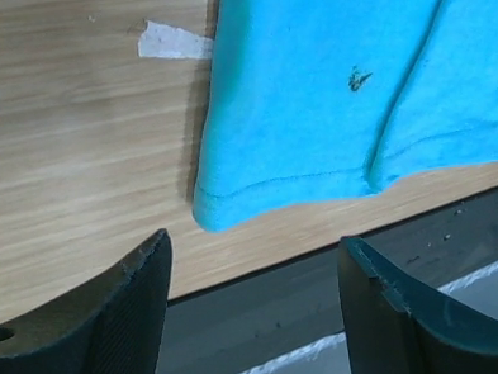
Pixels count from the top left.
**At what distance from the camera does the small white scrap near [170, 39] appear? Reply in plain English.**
It's 16.1 cm away.

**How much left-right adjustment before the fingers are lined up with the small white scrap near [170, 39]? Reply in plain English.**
2.8 cm to the left, roughly.

